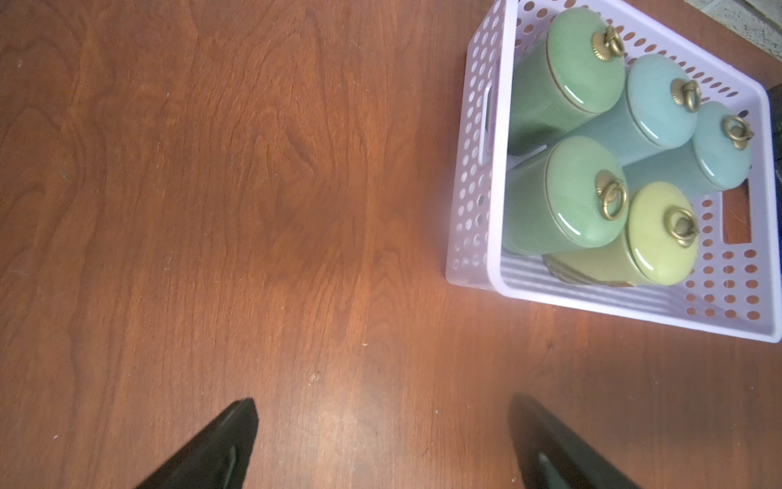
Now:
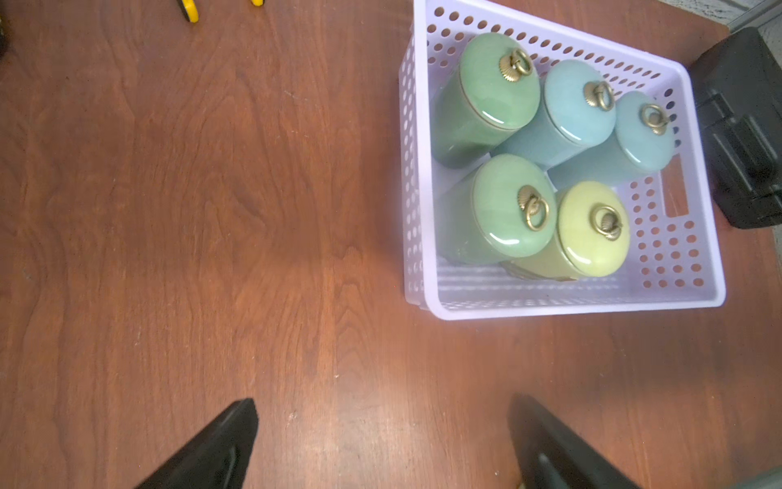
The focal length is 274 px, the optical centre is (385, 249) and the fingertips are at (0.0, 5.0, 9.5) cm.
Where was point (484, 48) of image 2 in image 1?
[576, 21]
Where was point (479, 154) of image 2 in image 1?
[541, 142]
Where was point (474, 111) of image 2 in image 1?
[556, 85]
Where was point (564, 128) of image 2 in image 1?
[643, 123]
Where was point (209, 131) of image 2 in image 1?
[270, 64]
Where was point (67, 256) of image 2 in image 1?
[109, 163]
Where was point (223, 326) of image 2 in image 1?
[257, 268]
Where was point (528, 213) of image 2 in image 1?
[605, 199]
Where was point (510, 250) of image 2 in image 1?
[577, 237]
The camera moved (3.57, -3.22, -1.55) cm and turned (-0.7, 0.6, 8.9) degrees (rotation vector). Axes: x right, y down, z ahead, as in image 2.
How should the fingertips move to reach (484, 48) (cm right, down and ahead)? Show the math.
Same point in image 1: (576, 21)
Lens distortion: small
Without the rotation = (576, 21) rotated by (0.7, -0.6, -8.9) degrees = (536, -10)
Shift in y = -10 - 48 = -58 px
Pixels from centre = -10 - 249 = -259 px
Depth = (focal length * move down - pixels from centre * move ahead) / shift = (274 * (-3.22) - (-259) * (-1.55)) / (-58) = (-882.28 - 401.45) / (-58) = -1283.73 / (-58) = 22.1 cm
Right of the camera: about 8.0 cm
Down from the camera: about -15.2 cm
From the fingertips = (right, down, depth) - fingertips = (8.0, -15.2, 22.1) - (0.0, 5.0, 9.5) = (8.0, -20.2, 12.6) cm
Between the fingers? no
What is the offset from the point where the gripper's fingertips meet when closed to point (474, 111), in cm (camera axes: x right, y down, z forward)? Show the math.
Same point in image 1: (556, 85)
Lens distortion: small
Without the rotation = (556, 85) rotated by (0.7, -0.6, -8.9) degrees = (526, 57)
Shift in y = 57 - 111 = -54 px
Pixels from centre = 57 - 249 = -192 px
Depth = (focal length * move down - pixels from centre * move ahead) / shift = (274 * (-3.22) - (-192) * (-1.55)) / (-54) = (-882.28 - 297.6) / (-54) = -1179.88 / (-54) = 21.8 cm
Right of the camera: about 7.1 cm
Down from the camera: about -10.3 cm
From the fingertips = (right, down, depth) - fingertips = (7.1, -10.3, 21.8) - (0.0, 5.0, 9.5) = (7.1, -15.3, 12.3) cm
Between the fingers? no
